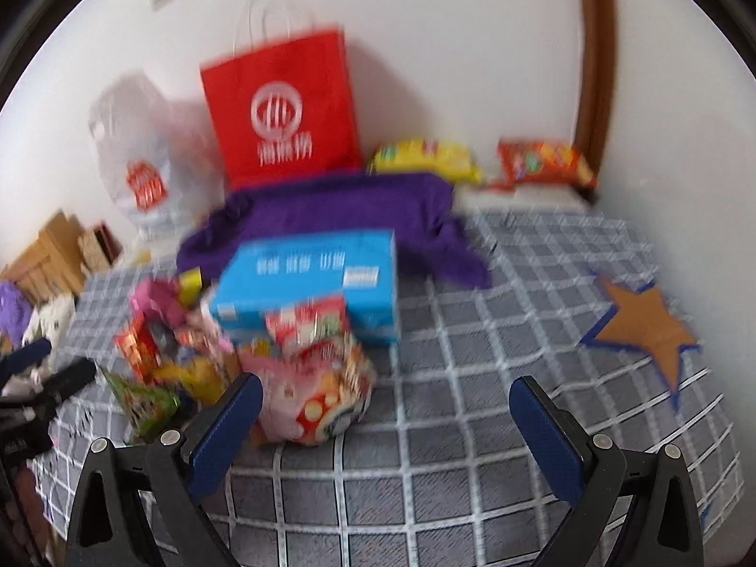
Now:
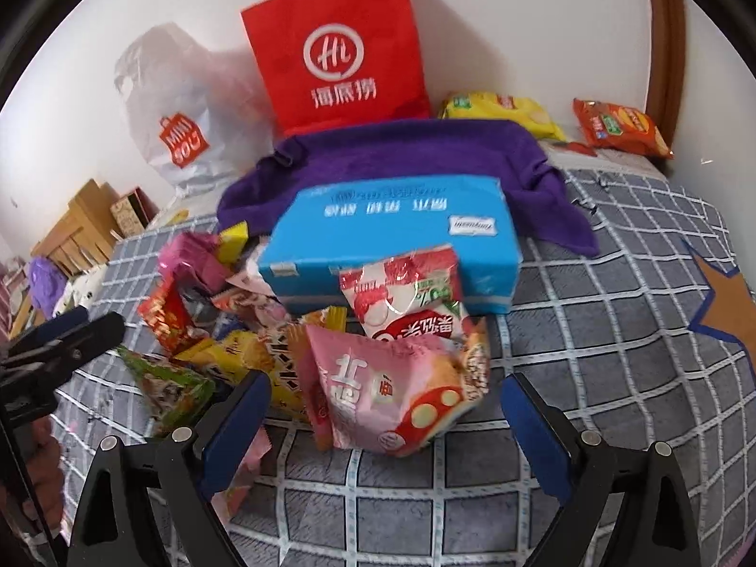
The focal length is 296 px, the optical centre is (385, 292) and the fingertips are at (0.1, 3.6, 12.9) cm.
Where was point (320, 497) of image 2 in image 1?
[255, 480]
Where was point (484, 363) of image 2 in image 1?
[358, 377]
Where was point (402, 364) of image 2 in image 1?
[303, 379]
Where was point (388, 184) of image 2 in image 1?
[305, 243]
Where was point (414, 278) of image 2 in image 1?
[314, 319]
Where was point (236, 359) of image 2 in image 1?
[194, 377]
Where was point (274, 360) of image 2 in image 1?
[220, 378]
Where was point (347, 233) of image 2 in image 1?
[271, 285]
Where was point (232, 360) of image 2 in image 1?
[191, 378]
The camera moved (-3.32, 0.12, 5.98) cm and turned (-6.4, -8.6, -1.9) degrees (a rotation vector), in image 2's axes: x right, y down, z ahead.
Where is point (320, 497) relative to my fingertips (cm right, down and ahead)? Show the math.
Match in image 1: (255, 480)
Lens distortion: too large to triangulate
Depth: about 12.1 cm
Right of the camera: about -3.3 cm
Down from the camera: about 10.5 cm
From the fingertips = (right, down, depth) - fingertips = (-3.3, 10.5, 12.1) - (0.1, 3.6, 12.9) = (-3.4, 6.9, -0.8) cm
Between the fingers? no
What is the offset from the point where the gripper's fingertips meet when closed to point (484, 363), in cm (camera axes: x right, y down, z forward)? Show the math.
Match in image 1: (358, 377)
Lens distortion: too large to triangulate
Depth: about 11.9 cm
Right of the camera: about 4.2 cm
Down from the camera: about 3.1 cm
From the fingertips = (right, down, depth) - fingertips = (4.2, 3.1, 11.9) - (0.1, 3.6, 12.9) = (4.1, -0.5, -1.0) cm
Between the fingers? maybe
